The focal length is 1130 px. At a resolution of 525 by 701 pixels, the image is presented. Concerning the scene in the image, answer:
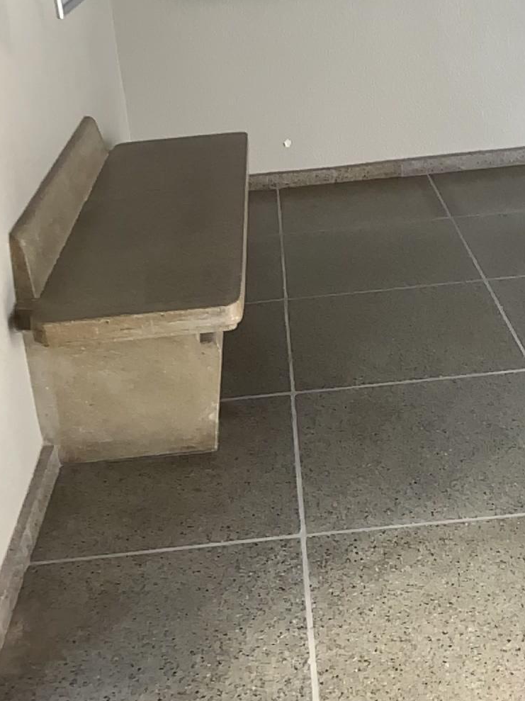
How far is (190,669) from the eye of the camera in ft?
7.18

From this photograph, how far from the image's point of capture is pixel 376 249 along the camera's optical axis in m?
4.13

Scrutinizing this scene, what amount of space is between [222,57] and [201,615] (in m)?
3.05

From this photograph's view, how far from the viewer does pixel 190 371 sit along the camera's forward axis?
284 centimetres

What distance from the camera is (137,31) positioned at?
477 cm

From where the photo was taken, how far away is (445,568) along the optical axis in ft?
7.84

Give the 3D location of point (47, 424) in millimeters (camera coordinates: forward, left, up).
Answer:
(2915, 545, -186)

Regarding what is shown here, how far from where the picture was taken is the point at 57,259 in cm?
303

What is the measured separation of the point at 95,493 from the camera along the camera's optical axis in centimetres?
280

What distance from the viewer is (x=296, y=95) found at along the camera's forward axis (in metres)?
4.86

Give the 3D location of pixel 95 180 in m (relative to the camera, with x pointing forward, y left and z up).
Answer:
(3.62, 0.54, 0.55)

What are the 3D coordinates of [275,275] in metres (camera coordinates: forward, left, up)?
(3.96, -0.05, 0.26)

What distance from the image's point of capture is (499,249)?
4.02 metres
